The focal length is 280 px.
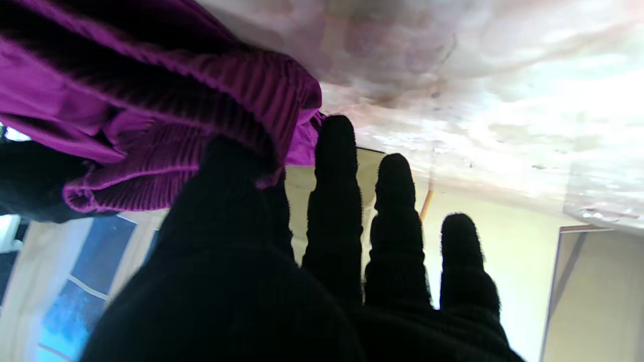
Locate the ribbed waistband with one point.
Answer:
[165,166]

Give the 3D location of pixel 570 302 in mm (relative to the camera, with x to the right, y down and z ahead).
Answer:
(470, 242, 518)

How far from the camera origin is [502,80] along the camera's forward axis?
0.311ft

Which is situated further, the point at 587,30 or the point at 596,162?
the point at 596,162

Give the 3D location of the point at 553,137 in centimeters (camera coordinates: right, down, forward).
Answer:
(11.6, -2.0, 13.8)

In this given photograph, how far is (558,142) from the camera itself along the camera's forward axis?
0.461 ft

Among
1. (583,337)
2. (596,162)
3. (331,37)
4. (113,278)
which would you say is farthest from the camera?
(113,278)

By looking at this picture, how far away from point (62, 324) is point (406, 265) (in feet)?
4.067

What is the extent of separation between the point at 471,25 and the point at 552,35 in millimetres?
19

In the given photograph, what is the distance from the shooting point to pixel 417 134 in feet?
0.636

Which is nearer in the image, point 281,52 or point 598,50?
point 598,50

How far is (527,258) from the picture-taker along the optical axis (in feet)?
1.843

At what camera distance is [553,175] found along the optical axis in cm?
21.9

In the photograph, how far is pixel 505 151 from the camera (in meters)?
0.182

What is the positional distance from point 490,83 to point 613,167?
131mm

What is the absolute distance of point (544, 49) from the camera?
7.3 centimetres

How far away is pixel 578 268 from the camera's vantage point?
516 millimetres

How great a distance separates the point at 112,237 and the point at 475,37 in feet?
3.750
